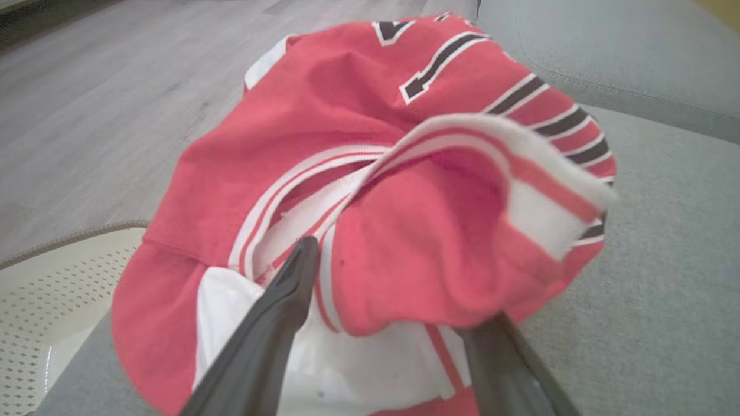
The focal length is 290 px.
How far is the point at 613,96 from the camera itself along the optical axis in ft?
1.328

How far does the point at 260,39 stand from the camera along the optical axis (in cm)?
121.9

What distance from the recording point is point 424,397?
96mm

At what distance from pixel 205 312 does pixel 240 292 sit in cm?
1.6

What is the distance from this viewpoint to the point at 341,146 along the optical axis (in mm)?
128

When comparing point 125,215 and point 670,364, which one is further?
point 125,215

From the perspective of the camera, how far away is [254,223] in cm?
13.0

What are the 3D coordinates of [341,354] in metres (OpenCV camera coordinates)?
(-0.010, 0.052, 0.099)

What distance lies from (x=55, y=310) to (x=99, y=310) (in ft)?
0.199

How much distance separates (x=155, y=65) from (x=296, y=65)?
4.236ft

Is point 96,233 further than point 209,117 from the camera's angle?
No

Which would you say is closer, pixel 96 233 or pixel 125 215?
pixel 96 233

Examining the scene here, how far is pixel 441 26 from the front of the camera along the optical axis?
12.1 cm

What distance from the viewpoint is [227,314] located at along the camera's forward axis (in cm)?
11.6

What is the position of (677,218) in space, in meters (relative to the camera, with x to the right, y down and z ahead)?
(0.207, 0.006, 0.182)

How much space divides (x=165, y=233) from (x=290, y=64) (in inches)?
3.90

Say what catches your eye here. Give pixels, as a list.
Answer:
- jersey (408, 248)

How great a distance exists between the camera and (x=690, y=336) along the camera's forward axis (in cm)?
13.3
